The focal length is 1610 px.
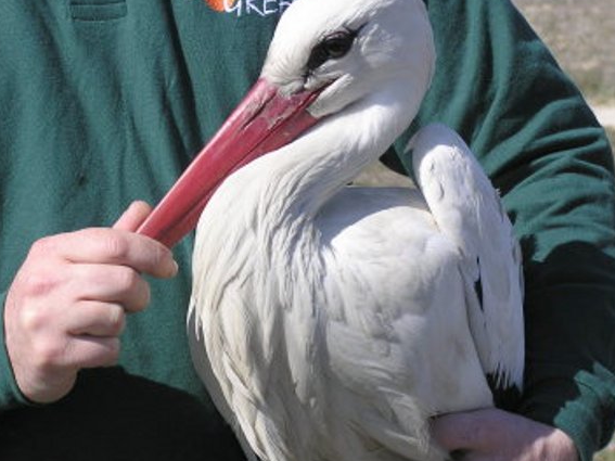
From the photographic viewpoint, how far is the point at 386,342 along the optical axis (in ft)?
8.22

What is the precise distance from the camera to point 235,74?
2718 mm

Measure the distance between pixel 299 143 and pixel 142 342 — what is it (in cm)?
42

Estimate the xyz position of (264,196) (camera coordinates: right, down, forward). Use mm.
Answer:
(-69, -54, 2567)

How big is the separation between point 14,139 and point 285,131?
17.8 inches

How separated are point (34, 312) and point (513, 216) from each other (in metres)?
1.01

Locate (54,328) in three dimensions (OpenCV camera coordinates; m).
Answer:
(-0.36, 0.14, 2.28)

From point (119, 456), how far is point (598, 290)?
0.86 meters

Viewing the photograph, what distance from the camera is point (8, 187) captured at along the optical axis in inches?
101

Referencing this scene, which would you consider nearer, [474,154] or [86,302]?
[86,302]

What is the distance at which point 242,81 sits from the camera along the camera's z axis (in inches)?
107

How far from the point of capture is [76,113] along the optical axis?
259 cm

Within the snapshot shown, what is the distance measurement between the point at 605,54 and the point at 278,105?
22855 millimetres

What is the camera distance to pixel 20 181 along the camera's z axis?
2562 mm

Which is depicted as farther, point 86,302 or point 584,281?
point 584,281

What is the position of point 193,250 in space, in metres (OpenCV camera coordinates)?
(-0.19, 0.03, 2.62)

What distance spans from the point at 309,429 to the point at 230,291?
0.88ft

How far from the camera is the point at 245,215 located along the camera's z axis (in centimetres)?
254

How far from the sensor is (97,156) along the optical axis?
2.58m

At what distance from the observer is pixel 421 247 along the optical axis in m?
2.55
